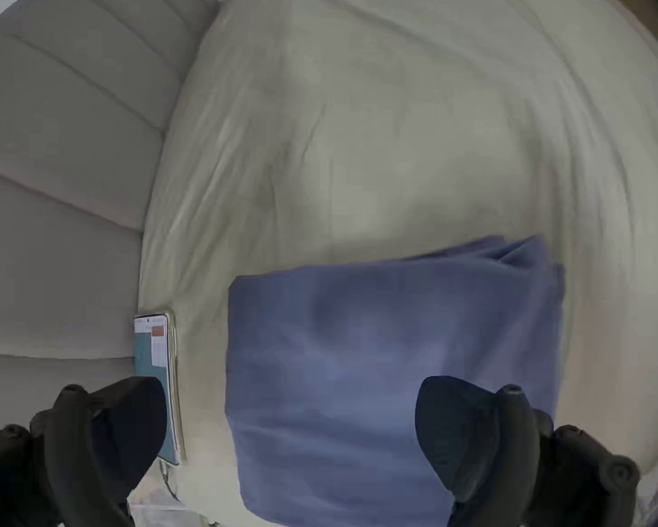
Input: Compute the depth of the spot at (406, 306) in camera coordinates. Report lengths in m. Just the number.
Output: 0.171
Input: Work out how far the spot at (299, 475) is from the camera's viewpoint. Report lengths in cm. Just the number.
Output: 16.6
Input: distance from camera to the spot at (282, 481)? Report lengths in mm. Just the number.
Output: 167
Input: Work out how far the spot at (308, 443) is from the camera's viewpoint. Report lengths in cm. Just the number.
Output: 17.2
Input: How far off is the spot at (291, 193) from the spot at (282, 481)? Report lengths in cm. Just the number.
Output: 25.6
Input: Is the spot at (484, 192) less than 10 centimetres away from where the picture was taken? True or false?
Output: false
